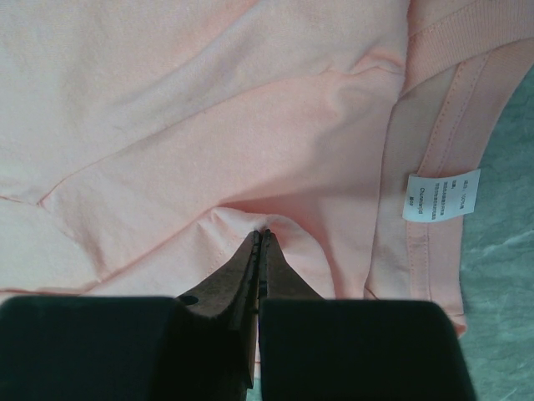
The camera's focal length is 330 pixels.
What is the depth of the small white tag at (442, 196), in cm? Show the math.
Actual span ~ 3.5 cm
Endpoints: (405, 200), (475, 193)
Span in the image = sqrt((475 - 405)**2 + (200 - 193)**2) = 70 px
Distance from the camera = focal length * actual span / span in the image = 330 * 3.5 / 70 = 16.5 cm
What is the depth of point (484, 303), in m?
0.19
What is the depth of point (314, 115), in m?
0.16
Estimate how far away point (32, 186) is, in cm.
21.7
